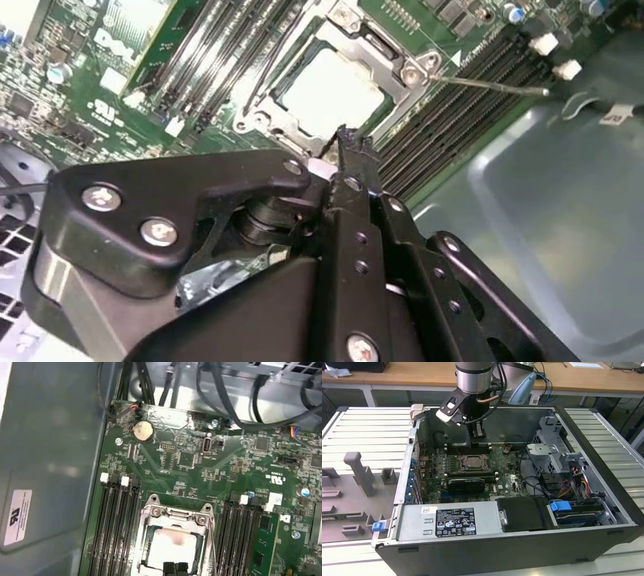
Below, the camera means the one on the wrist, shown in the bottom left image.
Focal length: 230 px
1. How far from the camera would you say the round coin battery seen at (142,430) is in m? Reply in plain English.
Estimated at 0.229 meters.
2. the round coin battery seen at (142,430) how wide
I need it in m. Reply in plain English.
roughly 0.021 meters
3. Tell me how far into the scene the green circuit board seen at (210,468) sits, measured from the camera. I need it in m. Reply in plain English.
Maybe 0.232 meters.
